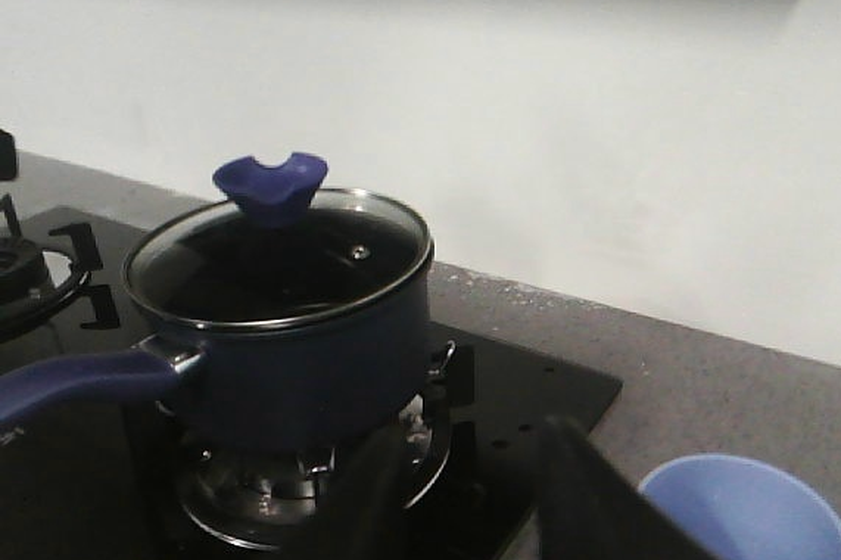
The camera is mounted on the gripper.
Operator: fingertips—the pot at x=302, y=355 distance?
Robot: approximately 25.0 cm
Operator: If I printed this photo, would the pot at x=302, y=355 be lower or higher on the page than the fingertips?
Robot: higher
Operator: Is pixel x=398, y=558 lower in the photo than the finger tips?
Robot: yes
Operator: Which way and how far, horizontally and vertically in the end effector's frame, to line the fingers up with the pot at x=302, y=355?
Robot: left by 8.2 cm, then down by 8.7 cm
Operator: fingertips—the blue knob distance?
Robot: approximately 31.0 cm
